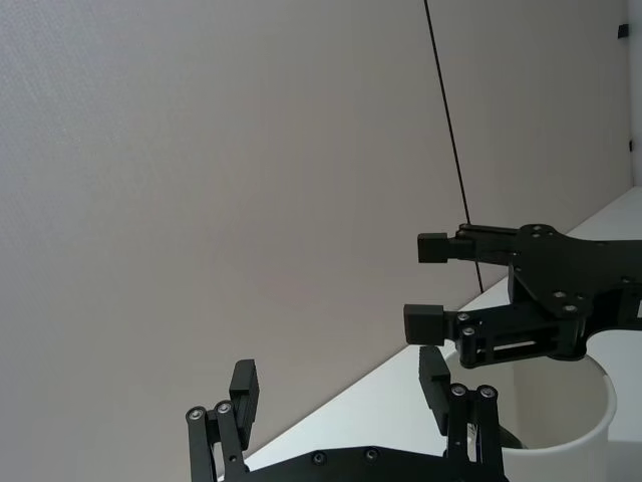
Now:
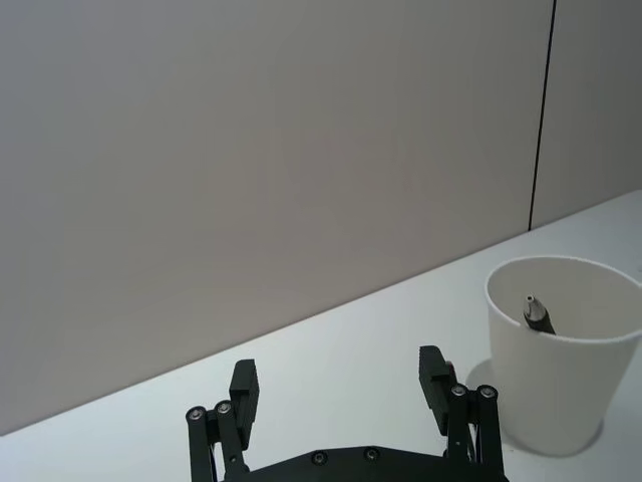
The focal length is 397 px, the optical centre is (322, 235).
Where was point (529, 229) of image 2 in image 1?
[481, 291]
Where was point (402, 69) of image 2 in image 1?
[312, 166]
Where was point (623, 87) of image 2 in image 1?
[531, 140]
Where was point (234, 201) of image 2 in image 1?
[155, 336]
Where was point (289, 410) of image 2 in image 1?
out of view
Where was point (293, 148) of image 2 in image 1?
[212, 266]
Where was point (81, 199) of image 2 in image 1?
out of view
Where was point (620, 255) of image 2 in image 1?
hidden
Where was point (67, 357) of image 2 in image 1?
out of view
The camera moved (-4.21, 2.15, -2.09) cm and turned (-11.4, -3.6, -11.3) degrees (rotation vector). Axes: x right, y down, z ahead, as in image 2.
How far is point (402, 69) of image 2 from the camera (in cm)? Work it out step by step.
Match in image 1: (312, 166)
Lens distortion: small
With the camera's turn undone = (312, 166) rotated by (11.4, 3.6, 11.3) degrees = (360, 83)
Parallax in x = 360 − 402 = -42 px
Pixels from centre = 360 − 322 = 38 px
Depth = (focal length × move right − pixels from centre × move ahead) / parallax = (397 × (-4.21) − 38 × (-2.09)) / (-42) = (-1671.37 − (-79.42)) / (-42) = -1591.95 / (-42) = 37.9 cm
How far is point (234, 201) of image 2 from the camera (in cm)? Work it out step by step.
Match in image 1: (155, 336)
Lens distortion: small
With the camera's turn undone = (155, 336) rotated by (11.4, 3.6, 11.3) degrees = (179, 224)
Parallax in x = 179 − 234 = -55 px
Pixels from centre = 179 − 322 = -143 px
Depth = (focal length × move right − pixels from centre × move ahead) / parallax = (397 × (-4.21) − (-143) × (-2.09)) / (-55) = (-1671.37 − 298.87) / (-55) = -1970.24 / (-55) = 35.8 cm
